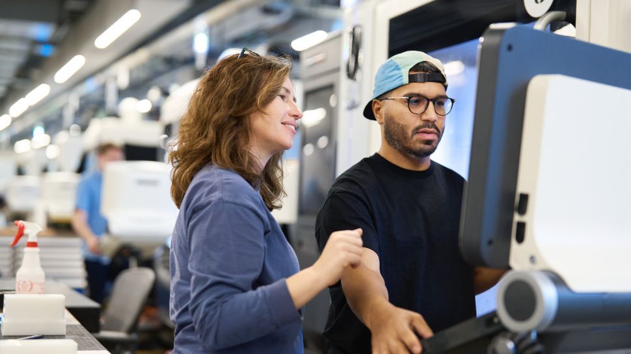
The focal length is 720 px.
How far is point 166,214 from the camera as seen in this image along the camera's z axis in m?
5.15

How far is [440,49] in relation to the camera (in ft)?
7.89

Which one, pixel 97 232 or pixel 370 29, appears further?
pixel 97 232

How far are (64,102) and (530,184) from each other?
51.6ft

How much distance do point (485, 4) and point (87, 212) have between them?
13.2ft

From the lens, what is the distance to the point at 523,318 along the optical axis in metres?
1.02

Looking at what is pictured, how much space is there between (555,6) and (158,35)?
27.4 ft

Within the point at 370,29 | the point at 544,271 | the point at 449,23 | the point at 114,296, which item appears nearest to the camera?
the point at 544,271

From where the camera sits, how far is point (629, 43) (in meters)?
1.68

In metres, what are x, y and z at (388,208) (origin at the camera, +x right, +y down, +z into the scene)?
(0.17, 0.08, 1.71)

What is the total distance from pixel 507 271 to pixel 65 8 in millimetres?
8675

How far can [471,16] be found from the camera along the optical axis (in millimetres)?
2248

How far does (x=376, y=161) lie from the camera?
1802mm

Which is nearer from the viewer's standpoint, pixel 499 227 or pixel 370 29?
pixel 499 227

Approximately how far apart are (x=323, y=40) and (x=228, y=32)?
7.28 metres

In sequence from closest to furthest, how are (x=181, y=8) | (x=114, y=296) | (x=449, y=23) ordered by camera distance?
1. (x=449, y=23)
2. (x=114, y=296)
3. (x=181, y=8)

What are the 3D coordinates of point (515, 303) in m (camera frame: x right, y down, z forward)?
(0.29, 0.18, 1.04)

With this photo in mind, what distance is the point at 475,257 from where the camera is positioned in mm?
1106

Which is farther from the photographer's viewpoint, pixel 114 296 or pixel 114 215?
pixel 114 215

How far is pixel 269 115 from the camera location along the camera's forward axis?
146cm

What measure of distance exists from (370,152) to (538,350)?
177 centimetres

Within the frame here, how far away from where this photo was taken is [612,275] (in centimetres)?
113

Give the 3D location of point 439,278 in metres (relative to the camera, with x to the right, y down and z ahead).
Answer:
(0.29, 0.24, 1.71)
